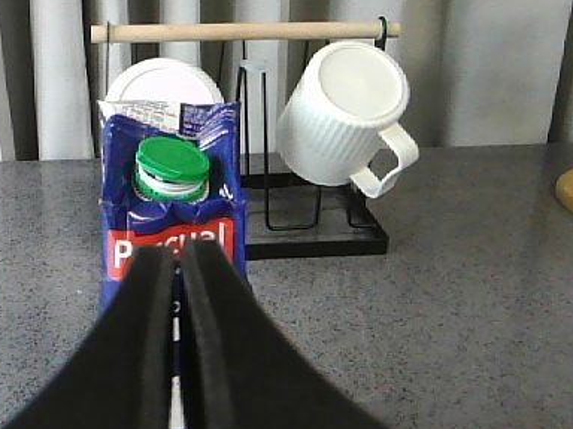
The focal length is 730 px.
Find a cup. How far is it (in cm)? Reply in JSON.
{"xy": [346, 105], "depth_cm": 52.4}
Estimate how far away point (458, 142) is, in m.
0.825
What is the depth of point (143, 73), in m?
0.515
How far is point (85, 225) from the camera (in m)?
0.632
